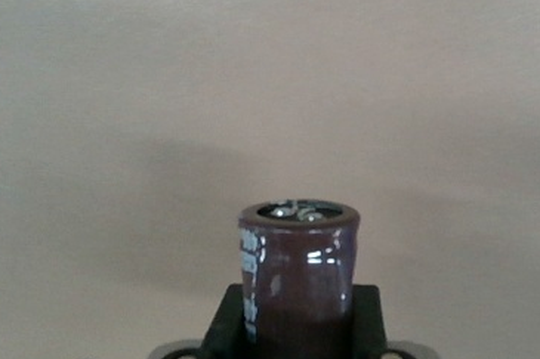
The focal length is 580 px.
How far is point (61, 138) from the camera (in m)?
0.23
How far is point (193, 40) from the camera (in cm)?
22.2
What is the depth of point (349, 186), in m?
0.23
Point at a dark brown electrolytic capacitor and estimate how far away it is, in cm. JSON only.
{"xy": [298, 241], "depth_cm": 13.0}
